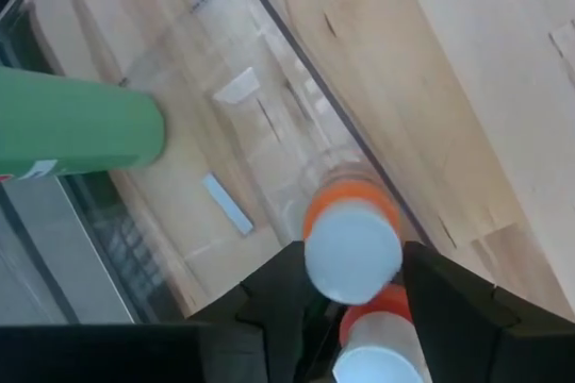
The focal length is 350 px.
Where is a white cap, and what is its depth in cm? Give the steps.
Position in the image: (354, 248)
Endpoints: (316, 286), (385, 217)
Span in pixels = √((385 - 316)² + (286 - 217)²) = 98 px
Physical span ≈ 2.5 cm
Distance = focal length × physical span / span in pixels = 350 × 2.5 / 98 = 8.9 cm
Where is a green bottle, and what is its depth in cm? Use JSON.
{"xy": [71, 127], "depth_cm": 16.0}
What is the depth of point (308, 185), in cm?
20.3
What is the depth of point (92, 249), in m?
0.25
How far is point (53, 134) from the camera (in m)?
0.15
